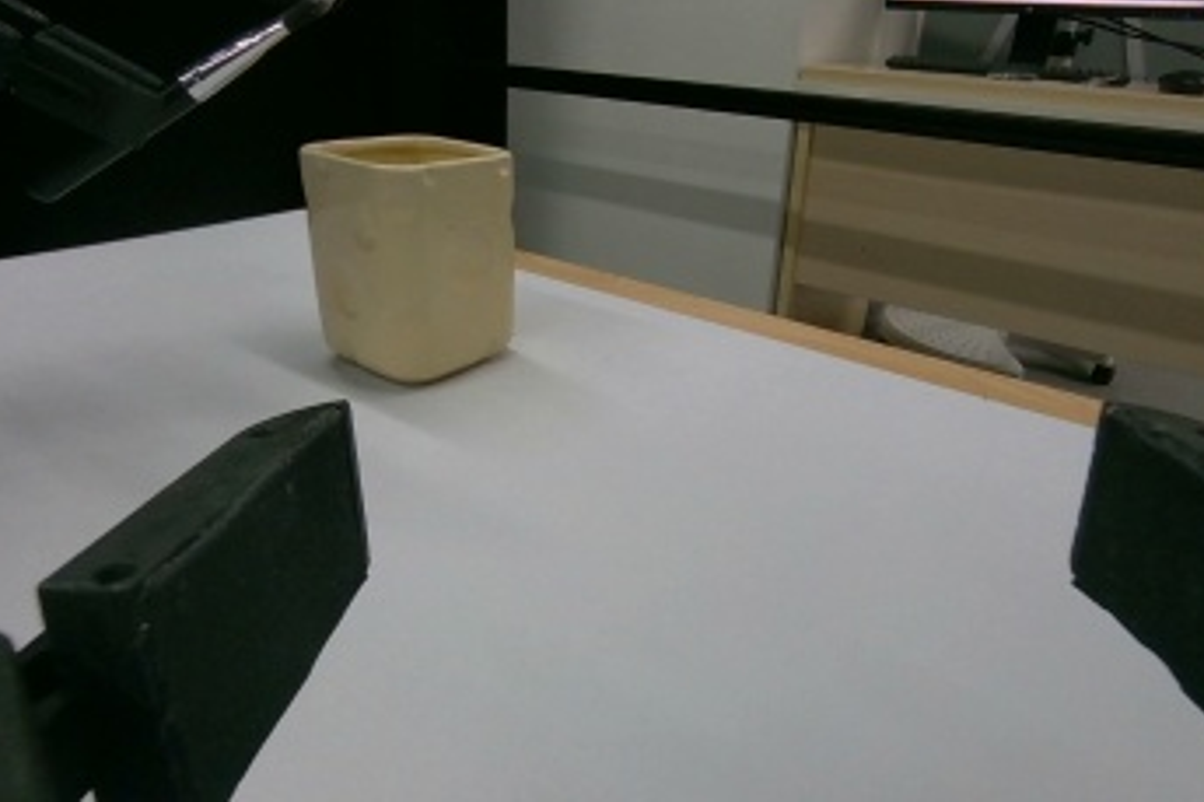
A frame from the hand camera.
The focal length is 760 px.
> Check whether the cream square cup measures more than 20 centimeters from side to side. Answer yes or no.
No
> What's the camera's distance to the wooden desk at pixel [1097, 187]? Answer in centimeters.
125.2 centimeters
> Seen from the camera, which is farther off, the brush or the cream square cup?
The cream square cup
> If you measured straight from the brush at pixel [260, 43] to the wooden desk with a ruler, what would you get? Answer in centimeters.
132.4 centimeters
